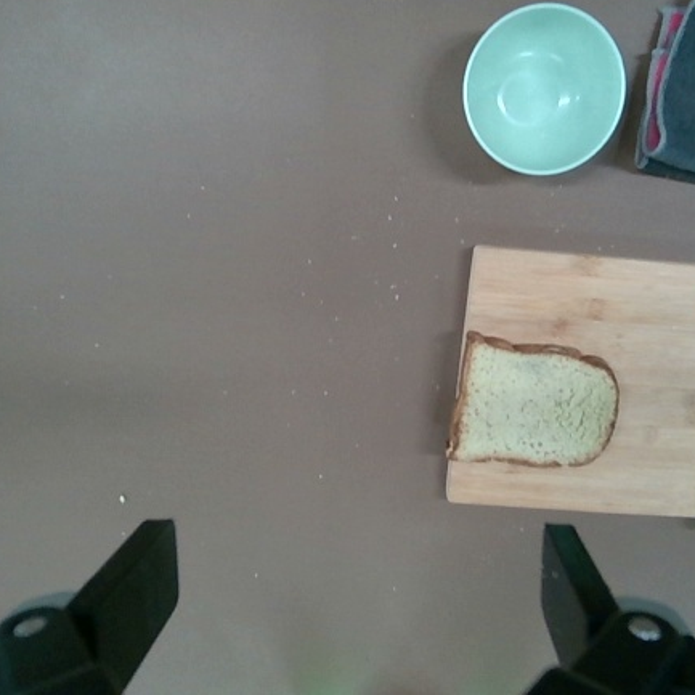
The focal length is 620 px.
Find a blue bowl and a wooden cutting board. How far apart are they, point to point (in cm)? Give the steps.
Blue bowl: at (543, 77), depth ~ 48.7 cm
Wooden cutting board: at (629, 310), depth ~ 53.5 cm
Difference in the image plane ~ 20.2 cm
Depth difference = 53.5 - 48.7 = 4.8 cm
Total distance = sqrt(difference in the image plane**2 + depth difference**2) = sqrt(20.2**2 + 4.8**2) = 20.8 cm
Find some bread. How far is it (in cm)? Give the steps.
Position in the image: (536, 405)
Edges: (458, 395), (616, 419)
Span in the image = sqrt((616 - 458)**2 + (419 - 395)**2) = 160 px
Real span ~ 14.0 cm
Depth = focal length * real span / span in the image = 620 * 14.0 / 160 = 54.2 cm
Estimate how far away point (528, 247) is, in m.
0.53
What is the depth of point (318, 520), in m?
0.59
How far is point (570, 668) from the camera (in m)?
0.09
